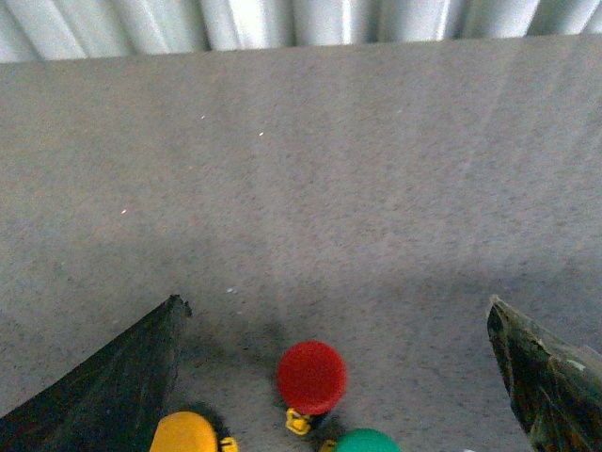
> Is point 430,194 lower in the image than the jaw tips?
no
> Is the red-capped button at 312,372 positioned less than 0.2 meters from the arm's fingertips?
yes
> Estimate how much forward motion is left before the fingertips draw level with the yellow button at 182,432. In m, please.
~0.032 meters
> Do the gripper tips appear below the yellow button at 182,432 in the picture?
no
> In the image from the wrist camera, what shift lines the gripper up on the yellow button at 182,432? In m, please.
left 0.067 meters, down 0.107 meters
